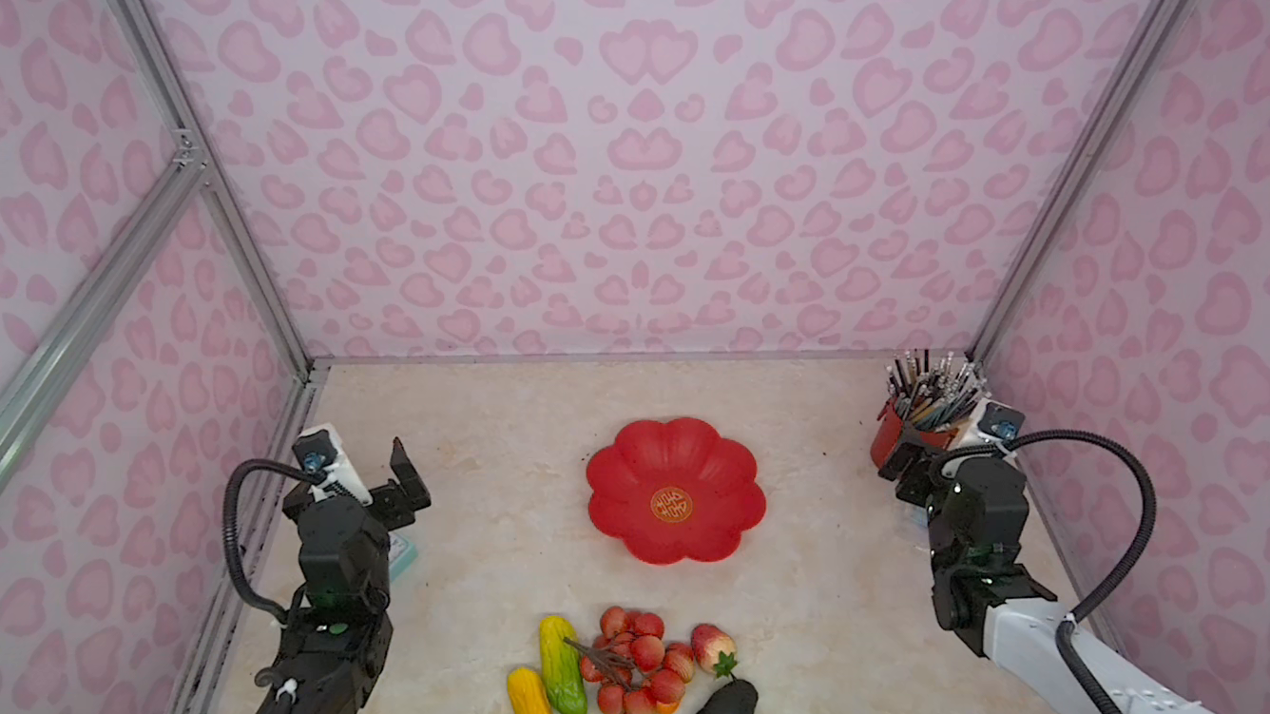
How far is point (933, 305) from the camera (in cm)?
120.2
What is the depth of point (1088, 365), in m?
1.01
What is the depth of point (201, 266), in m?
0.99
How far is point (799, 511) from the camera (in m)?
1.04
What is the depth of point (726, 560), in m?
0.93
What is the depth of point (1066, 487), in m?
1.07
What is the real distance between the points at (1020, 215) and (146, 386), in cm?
123.0
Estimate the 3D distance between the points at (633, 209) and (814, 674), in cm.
69.0
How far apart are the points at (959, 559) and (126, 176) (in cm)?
101.1
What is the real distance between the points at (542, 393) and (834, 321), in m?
0.51
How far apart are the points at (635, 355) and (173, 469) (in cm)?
72.4
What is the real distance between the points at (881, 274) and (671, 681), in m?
0.73
